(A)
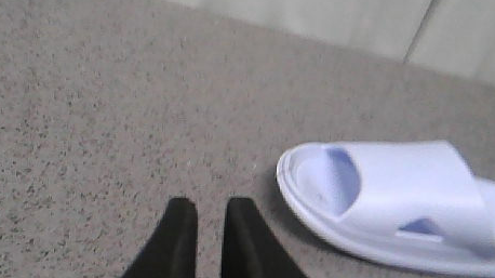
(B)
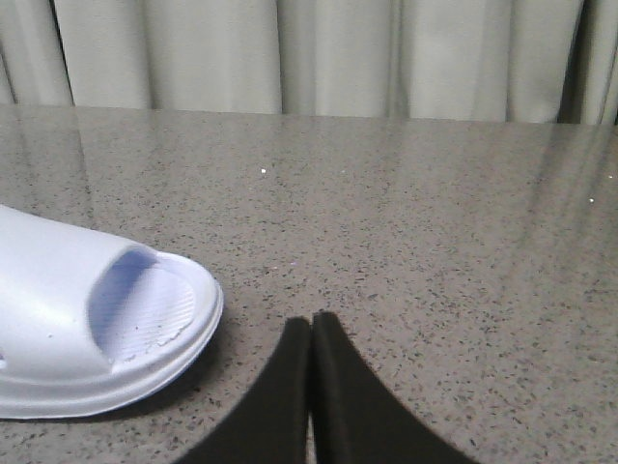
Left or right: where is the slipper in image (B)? left
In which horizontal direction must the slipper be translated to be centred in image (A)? left
